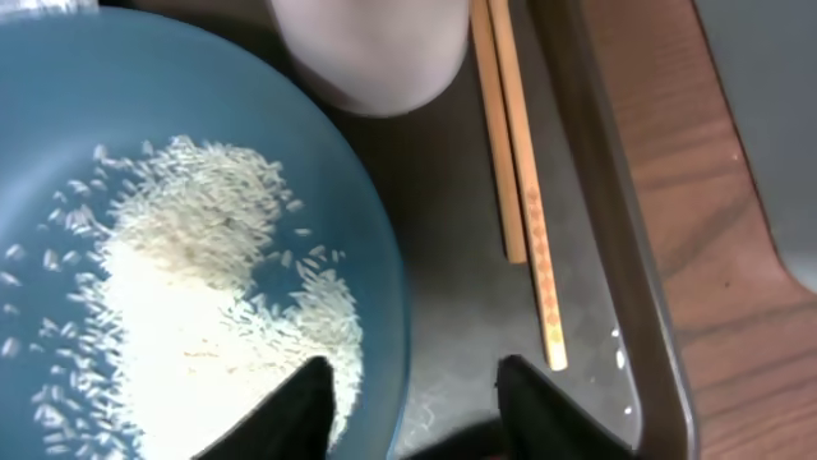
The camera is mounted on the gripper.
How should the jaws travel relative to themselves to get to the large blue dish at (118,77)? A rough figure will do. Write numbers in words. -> Left ten centimetres, up six centimetres, forward eight centimetres.
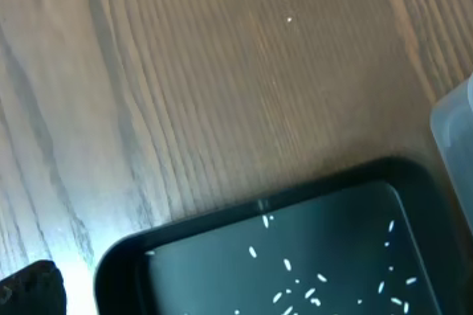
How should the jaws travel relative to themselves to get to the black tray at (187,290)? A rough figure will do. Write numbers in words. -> Left four centimetres, down thirteen centimetres, forward twelve centimetres.
